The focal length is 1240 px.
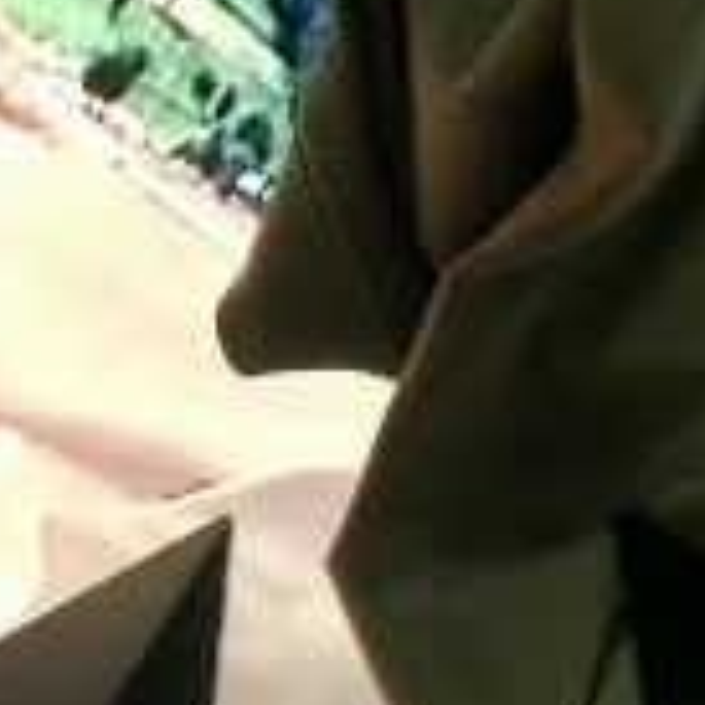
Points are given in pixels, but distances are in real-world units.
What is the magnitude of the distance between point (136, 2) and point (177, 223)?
43 mm

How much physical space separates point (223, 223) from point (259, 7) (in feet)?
0.142

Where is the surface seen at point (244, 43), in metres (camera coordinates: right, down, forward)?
(-0.021, -0.061, 0.244)

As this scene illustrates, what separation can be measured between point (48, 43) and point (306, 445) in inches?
4.18

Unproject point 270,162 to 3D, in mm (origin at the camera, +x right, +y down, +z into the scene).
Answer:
(-17, -39, 254)

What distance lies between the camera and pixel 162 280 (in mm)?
248

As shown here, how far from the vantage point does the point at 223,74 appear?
243 millimetres

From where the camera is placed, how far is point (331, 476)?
0.289 metres

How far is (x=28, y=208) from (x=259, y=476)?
82mm

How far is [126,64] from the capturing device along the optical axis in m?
0.230

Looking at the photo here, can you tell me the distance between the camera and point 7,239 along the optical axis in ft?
0.745

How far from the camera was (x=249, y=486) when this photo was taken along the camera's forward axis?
0.275 metres

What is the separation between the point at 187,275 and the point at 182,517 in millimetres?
53

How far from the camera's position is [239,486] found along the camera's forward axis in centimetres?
27.3

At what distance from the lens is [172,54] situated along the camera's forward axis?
235 mm

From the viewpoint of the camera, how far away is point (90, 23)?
0.733 ft

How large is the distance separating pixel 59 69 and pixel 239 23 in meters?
0.038

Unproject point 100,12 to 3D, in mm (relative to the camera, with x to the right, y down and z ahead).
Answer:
(-45, -61, 224)
